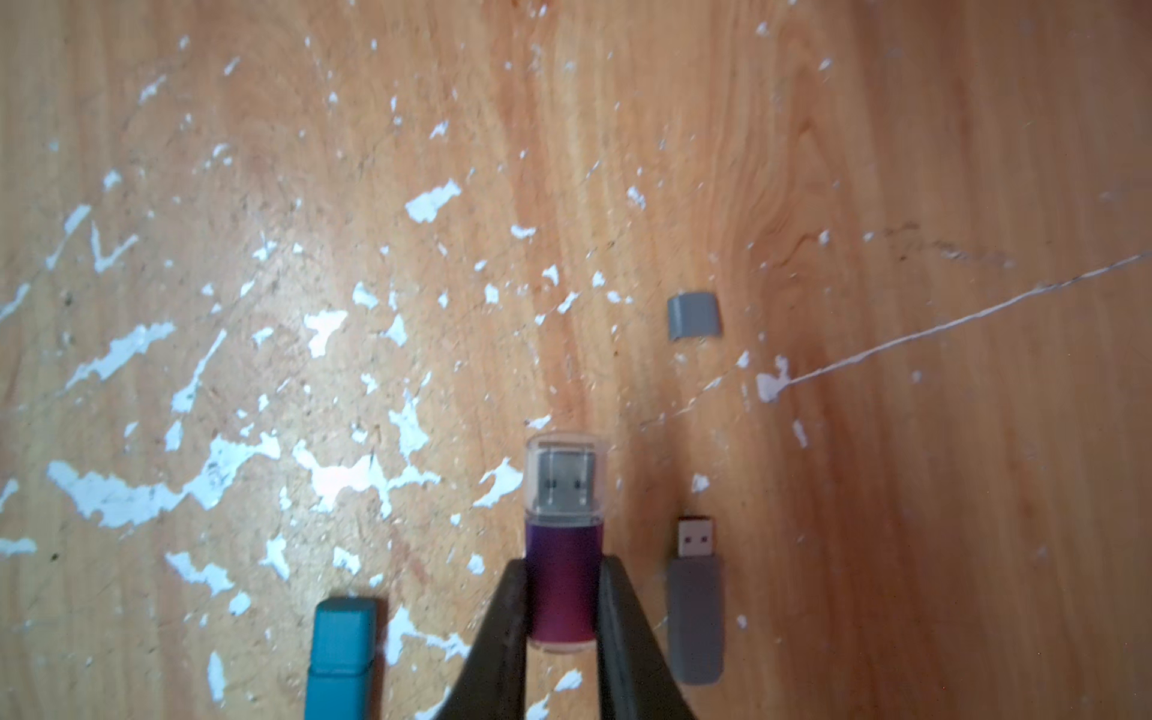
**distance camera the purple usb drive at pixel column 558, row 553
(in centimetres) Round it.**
9 cm

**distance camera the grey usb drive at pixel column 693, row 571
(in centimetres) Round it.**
15 cm

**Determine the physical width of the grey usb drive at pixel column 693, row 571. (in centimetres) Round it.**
2 cm

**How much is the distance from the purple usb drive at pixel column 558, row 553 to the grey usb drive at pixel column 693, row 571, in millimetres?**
81 mm

